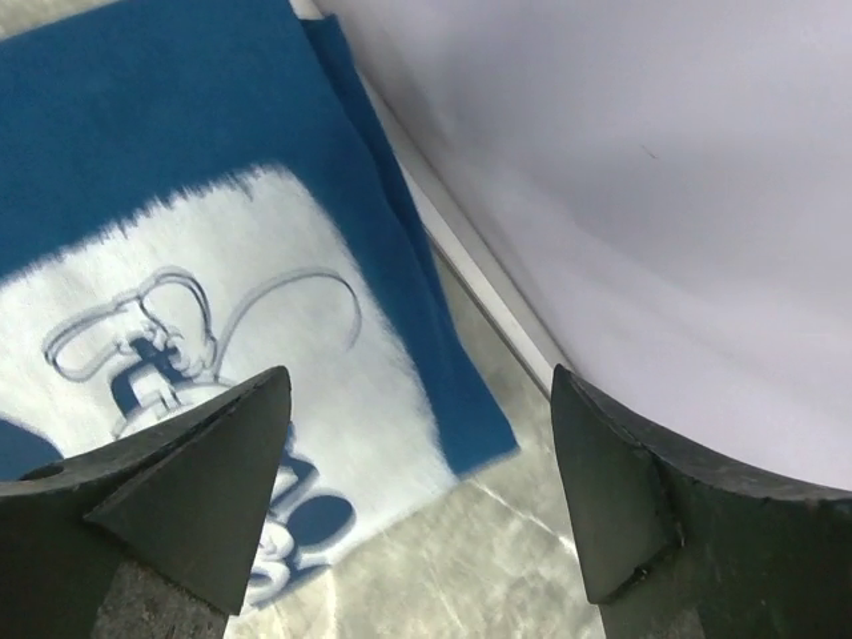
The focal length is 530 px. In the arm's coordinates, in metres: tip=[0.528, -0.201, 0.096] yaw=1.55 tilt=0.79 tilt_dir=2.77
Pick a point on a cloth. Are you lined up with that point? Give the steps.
Cloth: pixel (211, 226)
Spot straight below the gripper: (384, 352)
Error right in the image: about -0.056 m
Error up in the image: about 0.045 m
Image right, in the arm's axes = (cos(yaw), sin(yaw)) = (cos(1.55), sin(1.55)) = (0.021, 1.000)
Image up, in the arm's axes = (-sin(yaw), cos(yaw)) = (-1.000, 0.021)
Move = error right * image right + error up * image up = -0.056 * (0.021, 1.000) + 0.045 * (-1.000, 0.021) = (-0.046, -0.055) m
New position = tip + move = (0.528, -0.201) + (-0.046, -0.055) = (0.482, -0.256) m
Distance to move = sqrt((-0.046)^2 + (-0.055)^2) = 0.072 m
Lined up (within 0.02 m)? 0.072 >= 0.02, so no
